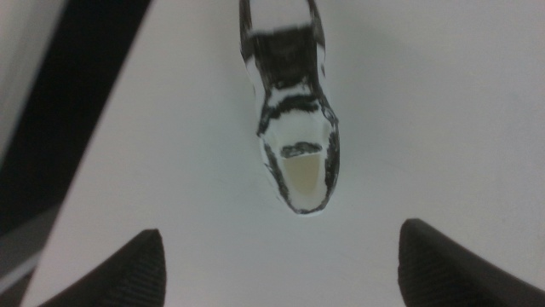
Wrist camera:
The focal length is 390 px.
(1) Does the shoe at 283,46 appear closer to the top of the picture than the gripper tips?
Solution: yes
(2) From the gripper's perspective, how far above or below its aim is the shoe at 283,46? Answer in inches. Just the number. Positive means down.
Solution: -2
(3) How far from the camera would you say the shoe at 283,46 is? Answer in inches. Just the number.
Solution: 9
